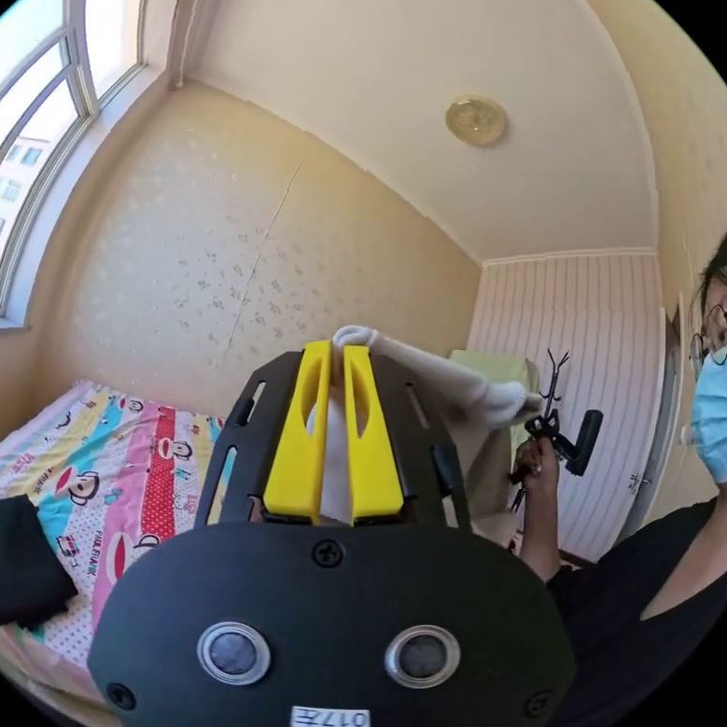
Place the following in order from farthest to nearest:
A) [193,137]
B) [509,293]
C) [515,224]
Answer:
[509,293]
[515,224]
[193,137]

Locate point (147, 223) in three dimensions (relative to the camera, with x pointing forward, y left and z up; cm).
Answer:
(145.3, 170.6, 110.1)

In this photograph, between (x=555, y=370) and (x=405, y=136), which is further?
(x=555, y=370)

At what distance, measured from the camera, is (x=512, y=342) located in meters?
2.953

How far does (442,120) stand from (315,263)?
166.2 centimetres

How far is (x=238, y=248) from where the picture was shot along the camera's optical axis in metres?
1.893

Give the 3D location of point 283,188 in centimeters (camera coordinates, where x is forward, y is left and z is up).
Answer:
(194.0, 69.4, 155.4)

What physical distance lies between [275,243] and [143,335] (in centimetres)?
137.0

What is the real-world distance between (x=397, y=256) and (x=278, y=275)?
129.5 cm

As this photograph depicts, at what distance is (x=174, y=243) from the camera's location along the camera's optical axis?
161.1 centimetres

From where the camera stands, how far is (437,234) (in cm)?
288.4

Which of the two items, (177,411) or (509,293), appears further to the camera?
(509,293)

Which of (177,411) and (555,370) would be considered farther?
(555,370)

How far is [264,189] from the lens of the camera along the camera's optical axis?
1865 mm

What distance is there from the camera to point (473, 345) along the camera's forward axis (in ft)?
11.085

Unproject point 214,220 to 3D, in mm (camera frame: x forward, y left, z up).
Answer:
(1731, 1212, 1163)

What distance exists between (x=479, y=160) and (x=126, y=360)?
3.440 metres

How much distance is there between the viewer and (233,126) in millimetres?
1551

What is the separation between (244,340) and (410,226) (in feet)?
6.978

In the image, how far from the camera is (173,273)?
1.668 metres

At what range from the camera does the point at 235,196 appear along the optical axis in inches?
69.30

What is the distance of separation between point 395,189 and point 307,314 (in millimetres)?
1696

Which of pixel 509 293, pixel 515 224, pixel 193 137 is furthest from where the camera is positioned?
pixel 509 293
